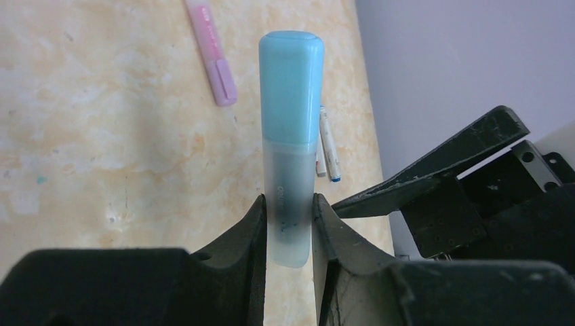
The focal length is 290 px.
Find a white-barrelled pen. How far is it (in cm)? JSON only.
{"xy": [332, 161], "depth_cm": 44.9}
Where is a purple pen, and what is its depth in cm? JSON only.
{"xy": [224, 91], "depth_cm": 29.8}
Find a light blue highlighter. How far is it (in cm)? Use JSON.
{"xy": [290, 47], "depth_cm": 10.0}
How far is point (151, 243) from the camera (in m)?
0.24
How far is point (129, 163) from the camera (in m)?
0.23
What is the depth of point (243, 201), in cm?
32.1
